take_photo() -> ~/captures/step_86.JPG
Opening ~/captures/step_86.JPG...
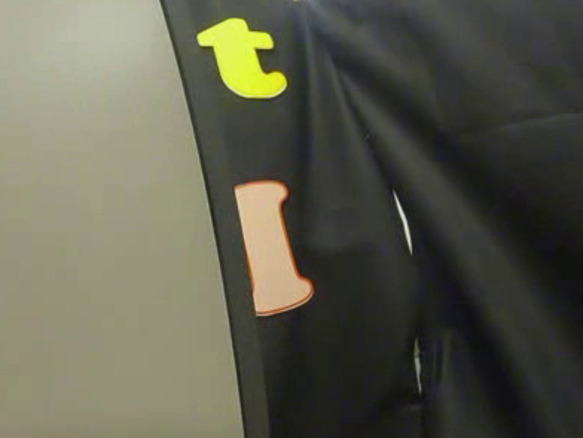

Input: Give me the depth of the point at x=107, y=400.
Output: 203 mm.
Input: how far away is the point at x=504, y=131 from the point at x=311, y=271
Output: 537 mm.
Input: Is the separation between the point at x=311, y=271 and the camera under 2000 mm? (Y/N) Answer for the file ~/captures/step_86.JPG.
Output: Y.
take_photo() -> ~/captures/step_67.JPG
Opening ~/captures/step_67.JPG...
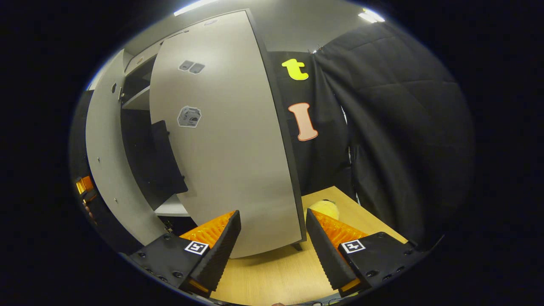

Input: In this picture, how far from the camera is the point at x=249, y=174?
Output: 244 mm.
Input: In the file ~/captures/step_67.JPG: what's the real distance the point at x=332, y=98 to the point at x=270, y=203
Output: 1014 mm.
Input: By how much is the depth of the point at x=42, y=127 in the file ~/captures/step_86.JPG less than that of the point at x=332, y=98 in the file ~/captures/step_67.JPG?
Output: 705 mm.
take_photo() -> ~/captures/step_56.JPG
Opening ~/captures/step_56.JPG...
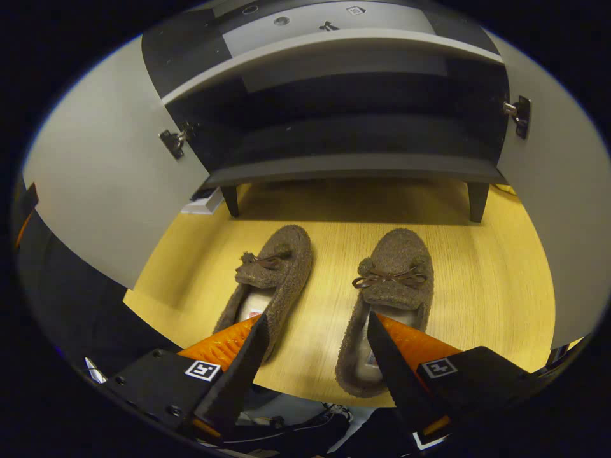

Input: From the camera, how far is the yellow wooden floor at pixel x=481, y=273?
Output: 195 mm.
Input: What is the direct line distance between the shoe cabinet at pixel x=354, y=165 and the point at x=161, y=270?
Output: 438 mm.
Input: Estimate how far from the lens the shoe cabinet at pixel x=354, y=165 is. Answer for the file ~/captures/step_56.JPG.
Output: 224 mm.
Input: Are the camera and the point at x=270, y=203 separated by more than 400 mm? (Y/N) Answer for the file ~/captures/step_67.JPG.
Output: N.
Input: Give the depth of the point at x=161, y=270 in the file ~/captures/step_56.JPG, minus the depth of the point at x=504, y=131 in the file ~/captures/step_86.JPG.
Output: -464 mm.
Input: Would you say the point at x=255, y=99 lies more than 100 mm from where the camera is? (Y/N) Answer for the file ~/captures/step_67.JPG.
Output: Y.
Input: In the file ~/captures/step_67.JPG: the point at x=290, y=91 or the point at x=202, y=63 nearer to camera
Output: The point at x=202, y=63.
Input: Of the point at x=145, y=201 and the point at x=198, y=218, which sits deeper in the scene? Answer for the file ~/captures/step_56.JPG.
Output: The point at x=198, y=218.
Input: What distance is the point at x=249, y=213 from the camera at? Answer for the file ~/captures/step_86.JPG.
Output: 997 mm.
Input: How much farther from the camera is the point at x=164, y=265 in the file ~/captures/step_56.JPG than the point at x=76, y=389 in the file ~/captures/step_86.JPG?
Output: 167 mm.
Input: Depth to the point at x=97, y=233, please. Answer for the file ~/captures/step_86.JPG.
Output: 216 mm.
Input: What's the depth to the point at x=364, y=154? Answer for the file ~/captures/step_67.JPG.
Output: 840 mm.
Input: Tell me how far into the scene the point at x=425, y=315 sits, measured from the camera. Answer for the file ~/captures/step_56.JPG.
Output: 146 mm.
